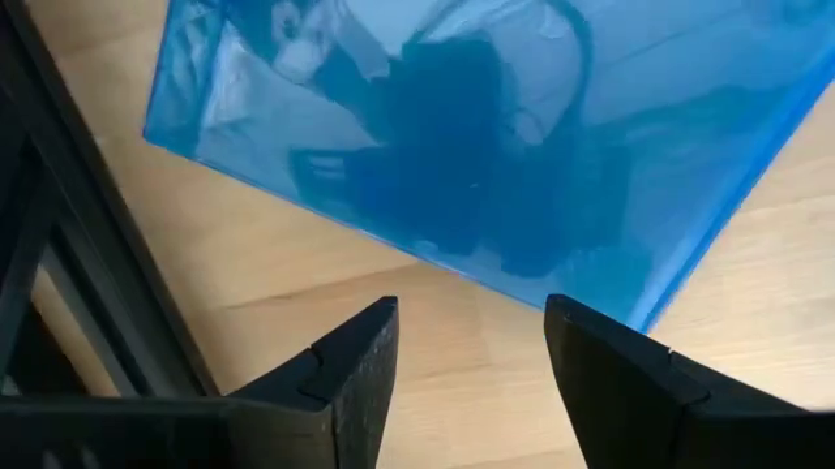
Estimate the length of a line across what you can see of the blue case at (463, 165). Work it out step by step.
True size ≈ 18.6 cm
Edge pixels: (206, 165), (767, 165)
Apparent size = 767 - 206 = 561 px
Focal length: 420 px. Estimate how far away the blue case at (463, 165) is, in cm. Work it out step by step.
Distance from the camera = focal length * true size / apparent size = 420 * 18.6 / 561 = 13.9 cm
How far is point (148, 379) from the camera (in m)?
0.151
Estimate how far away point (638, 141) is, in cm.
13.6
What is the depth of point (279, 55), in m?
0.130
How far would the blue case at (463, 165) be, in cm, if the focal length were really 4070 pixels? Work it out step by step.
Distance from the camera = focal length * true size / apparent size = 4070 * 18.6 / 561 = 134.9 cm
